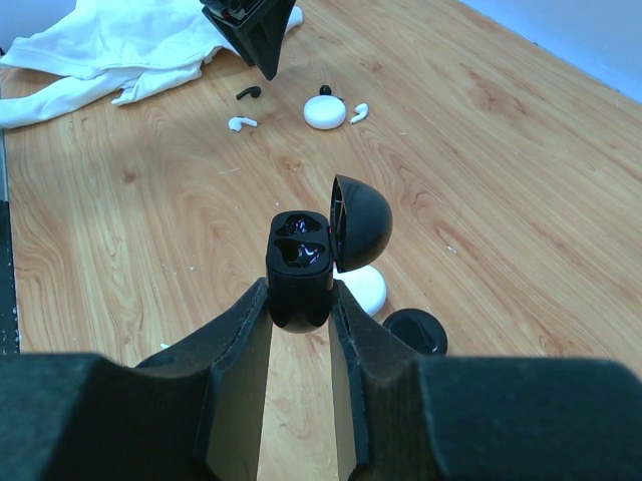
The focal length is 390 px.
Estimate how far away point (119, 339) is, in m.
0.30
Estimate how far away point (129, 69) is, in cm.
48.1
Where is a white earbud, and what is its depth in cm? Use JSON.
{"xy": [362, 109], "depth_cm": 46.4}
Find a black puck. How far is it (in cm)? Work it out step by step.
Pixel: (417, 328)
Edge pixels: (395, 312), (446, 349)
Size in the image = √((446 - 395)² + (349 - 312)²) = 63 px
True size ≈ 4.4 cm
Depth = focal length × true size / size in the image = 390 × 4.4 / 63 = 27.2 cm
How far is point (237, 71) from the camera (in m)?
0.53
